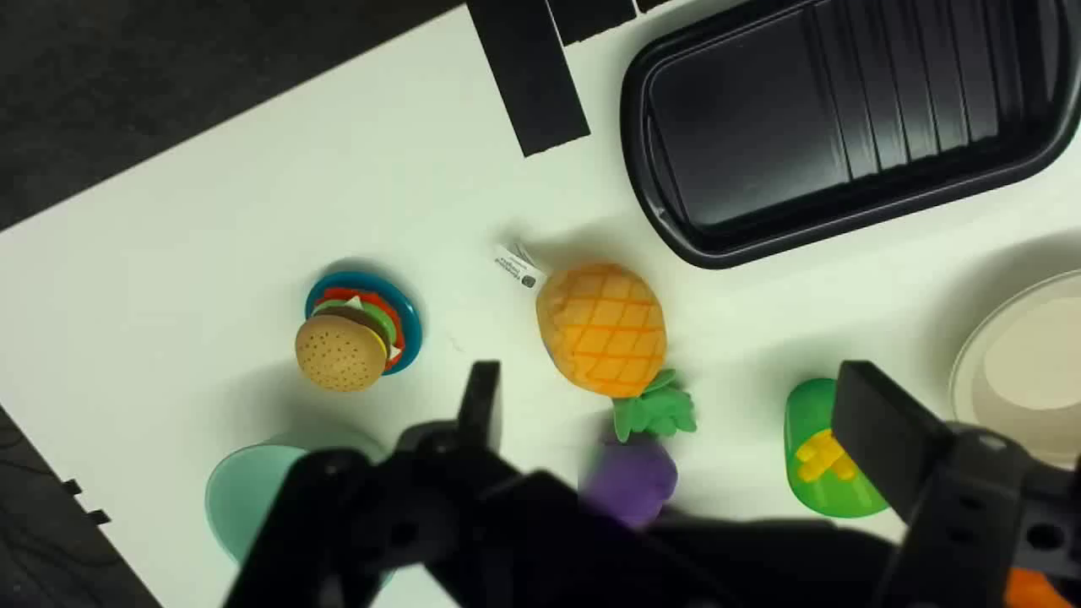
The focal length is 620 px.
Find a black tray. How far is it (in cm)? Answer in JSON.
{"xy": [828, 115], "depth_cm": 39.2}
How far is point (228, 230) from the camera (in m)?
0.501
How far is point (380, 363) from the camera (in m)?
0.471
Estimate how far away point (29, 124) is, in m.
1.271
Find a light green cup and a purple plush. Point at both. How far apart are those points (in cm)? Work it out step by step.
Light green cup: at (249, 474), depth: about 53.7 cm
Purple plush: at (628, 484), depth: about 46.9 cm
Difference in the image plane: about 31.9 cm
Depth difference = 53.7 - 46.9 = 6.8 cm
Total distance = sqrt(difference in the image plane^2 + depth difference^2) = sqrt(31.9^2 + 6.8^2) = 32.6 cm
